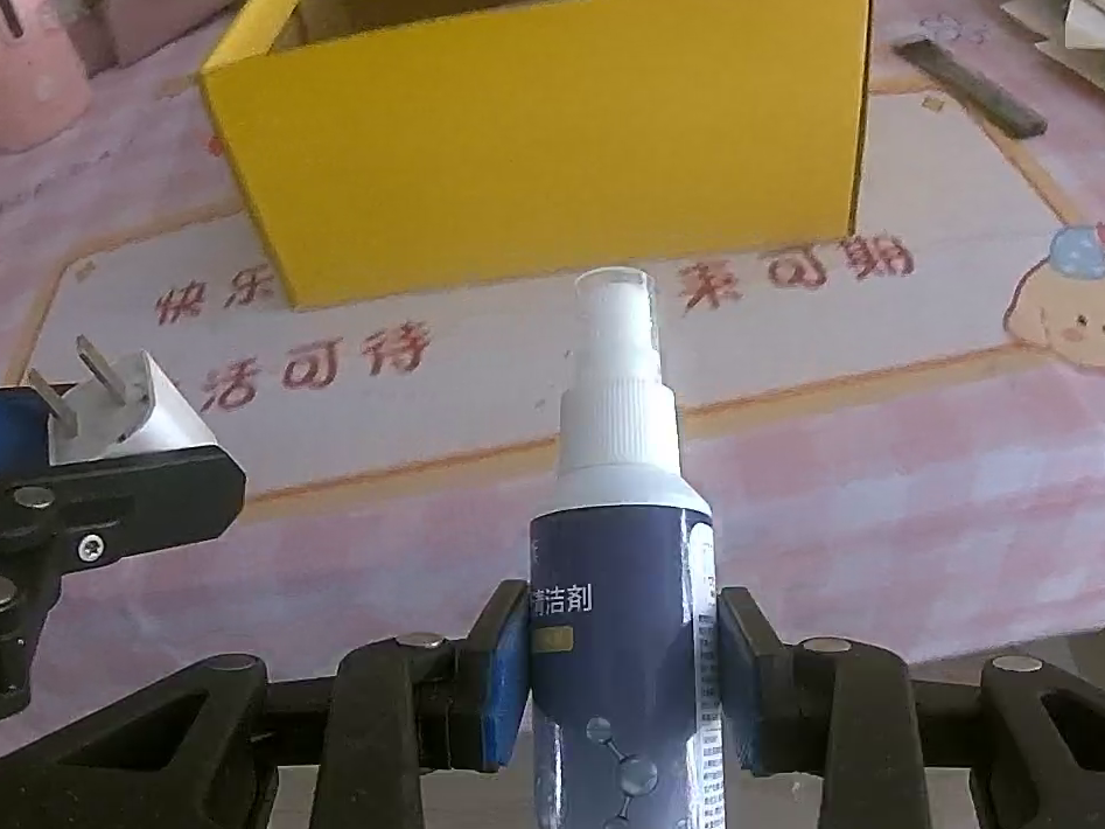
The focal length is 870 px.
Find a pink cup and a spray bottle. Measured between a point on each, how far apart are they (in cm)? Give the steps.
Pink cup: pixel (11, 37), depth ≈ 45.7 cm
Spray bottle: pixel (629, 557), depth ≈ 12.8 cm
Offset in the image plane ≈ 50.4 cm
Depth offset = 45.7 - 12.8 = 32.9 cm
Distance = √(offset in the image plane² + depth offset²) = √(50.4² + 32.9²) = 60.2 cm
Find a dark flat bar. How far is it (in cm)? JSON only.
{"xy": [970, 86], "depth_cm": 42.9}
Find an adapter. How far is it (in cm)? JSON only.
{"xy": [121, 417], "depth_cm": 14.6}
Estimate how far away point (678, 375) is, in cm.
31.5
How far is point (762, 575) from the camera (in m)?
0.294
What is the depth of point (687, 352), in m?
0.322
